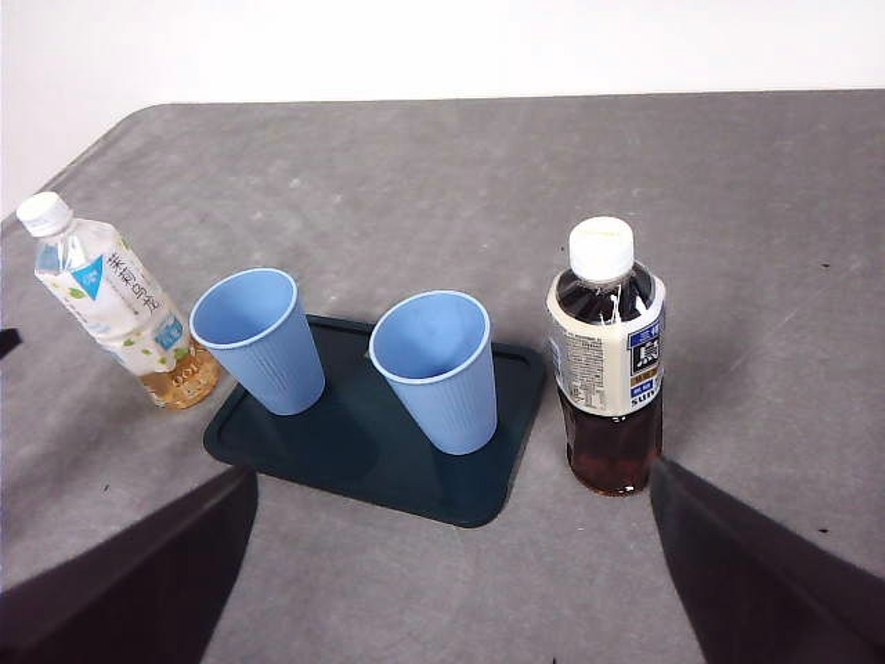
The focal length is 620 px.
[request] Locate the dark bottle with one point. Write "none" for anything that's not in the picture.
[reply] x=610, y=360
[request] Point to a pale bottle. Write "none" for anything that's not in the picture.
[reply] x=118, y=311
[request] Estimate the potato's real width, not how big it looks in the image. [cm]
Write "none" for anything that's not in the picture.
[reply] none
